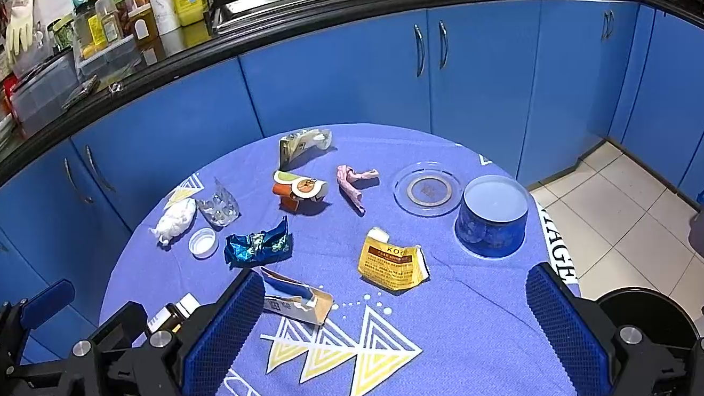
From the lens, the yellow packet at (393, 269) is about 29.5 cm away.
